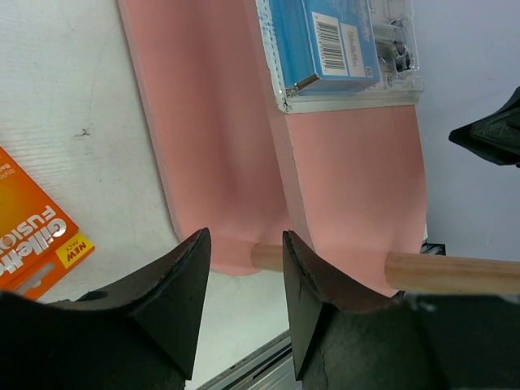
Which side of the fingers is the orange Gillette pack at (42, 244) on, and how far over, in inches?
6.4 left

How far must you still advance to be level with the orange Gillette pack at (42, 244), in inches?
1.7

